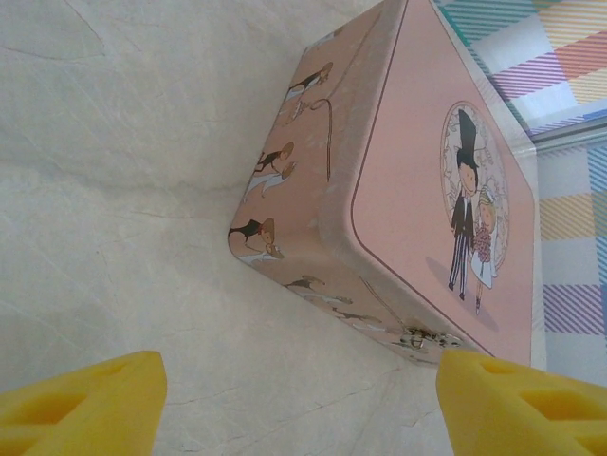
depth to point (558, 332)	67.8 cm.
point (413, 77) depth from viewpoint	19.9 cm.
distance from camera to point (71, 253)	15.2 cm.
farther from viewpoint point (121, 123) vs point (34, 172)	Point (121, 123).
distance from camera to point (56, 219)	15.0 cm.
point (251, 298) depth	21.3 cm.
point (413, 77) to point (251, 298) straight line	15.1 cm.
